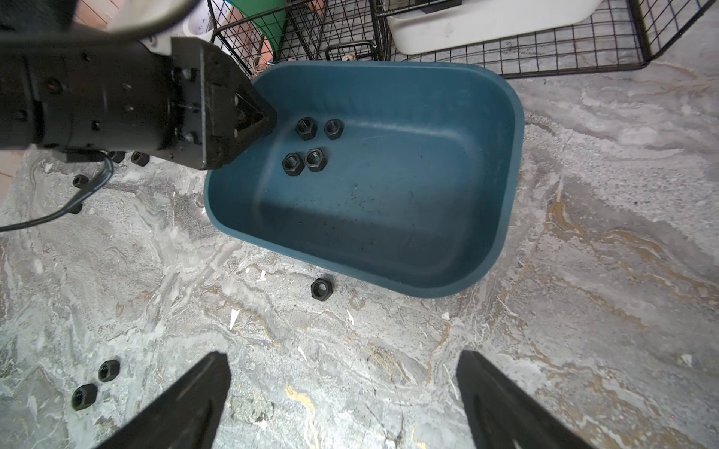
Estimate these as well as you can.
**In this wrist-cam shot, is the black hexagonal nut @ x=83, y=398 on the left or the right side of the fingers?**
My answer: left.

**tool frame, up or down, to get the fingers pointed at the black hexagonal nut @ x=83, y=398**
It's down.

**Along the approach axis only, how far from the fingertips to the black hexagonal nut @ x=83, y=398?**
Around 102 mm to go.

